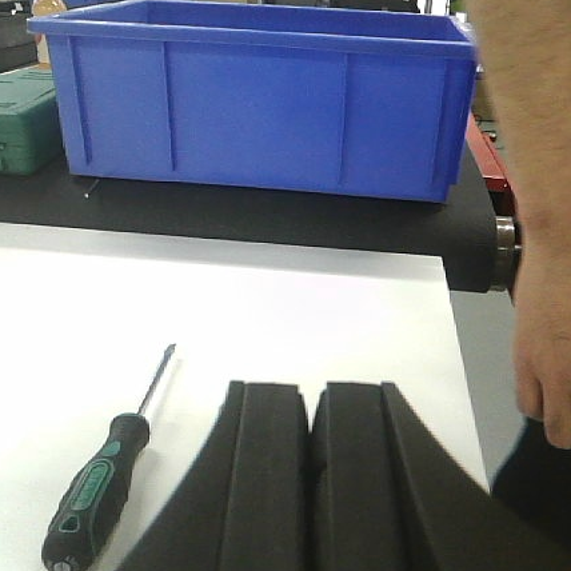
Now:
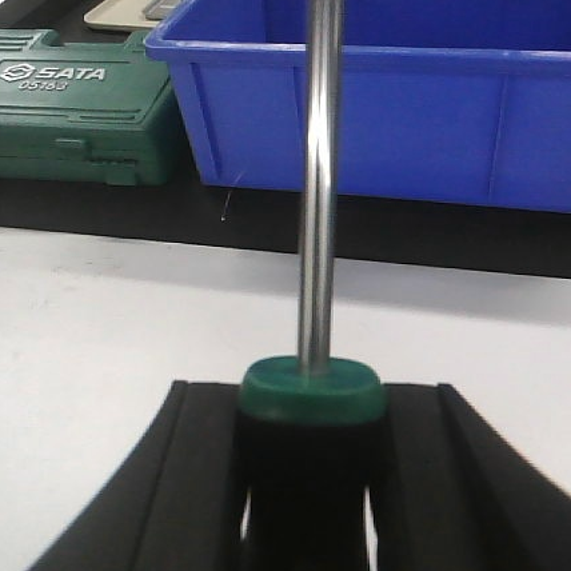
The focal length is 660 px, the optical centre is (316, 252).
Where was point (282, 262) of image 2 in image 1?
[145, 239]
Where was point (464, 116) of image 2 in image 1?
[315, 98]
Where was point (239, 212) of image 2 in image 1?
[105, 196]
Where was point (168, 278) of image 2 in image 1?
[23, 246]
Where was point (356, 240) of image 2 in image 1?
[219, 223]
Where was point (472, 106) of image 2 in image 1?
[321, 87]
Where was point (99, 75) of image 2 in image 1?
out of view
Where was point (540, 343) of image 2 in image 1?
[383, 288]
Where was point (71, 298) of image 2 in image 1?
out of view
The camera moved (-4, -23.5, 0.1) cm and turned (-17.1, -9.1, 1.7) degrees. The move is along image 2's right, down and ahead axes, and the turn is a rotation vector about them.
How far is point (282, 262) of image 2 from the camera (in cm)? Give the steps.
In image 1: (145, 239)
Lens distortion: small
Corrected for the turn = (145, 239) rotated by (17.1, 9.1, -1.7) degrees = (245, 41)
Parallax in y = 41 - 262 = -221 px
Pixels from centre = 41 - 252 = -211 px
Depth = (focal length * move down - pixels from centre * move ahead) / parallax = (660 * (-23.5) - (-211) * 0.1) / (-221) = (-15510 - (-21.1)) / (-221) = -15488.9 / (-221) = 70.1 cm
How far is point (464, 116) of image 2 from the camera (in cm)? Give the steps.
In image 1: (315, 98)
Lens distortion: small
Corrected for the turn = (315, 98) rotated by (17.1, 9.1, -1.7) degrees = (420, -138)
Parallax in y = -138 - 116 = -254 px
Pixels from centre = -138 - 252 = -390 px
Depth = (focal length * move down - pixels from centre * move ahead) / parallax = (660 * (-23.5) - (-390) * 0.1) / (-254) = (-15510 - (-39)) / (-254) = -15471 / (-254) = 60.9 cm
